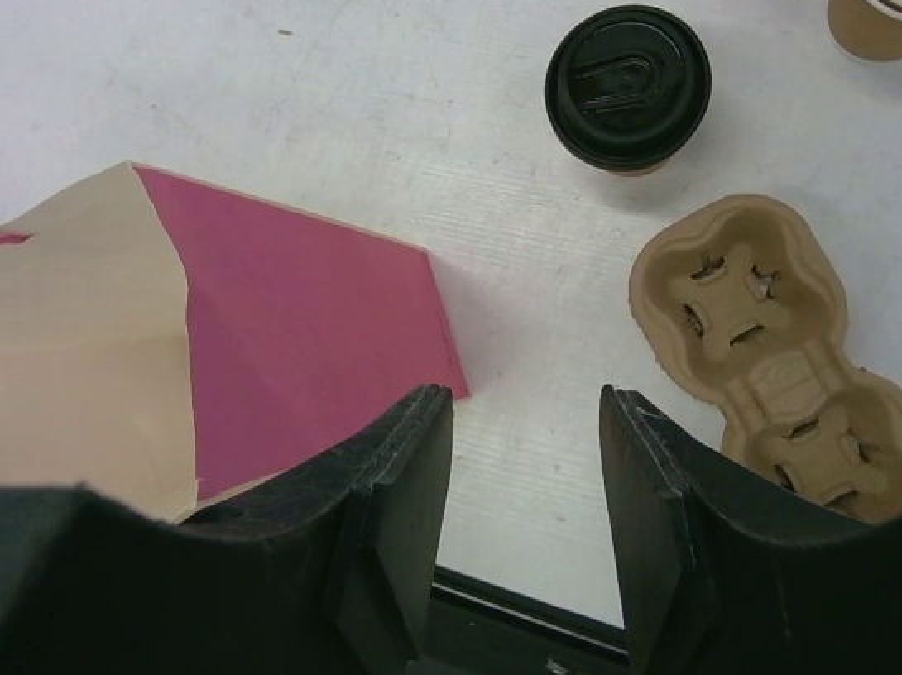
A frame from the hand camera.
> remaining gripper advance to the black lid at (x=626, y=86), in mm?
213
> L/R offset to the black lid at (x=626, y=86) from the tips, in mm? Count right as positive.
55
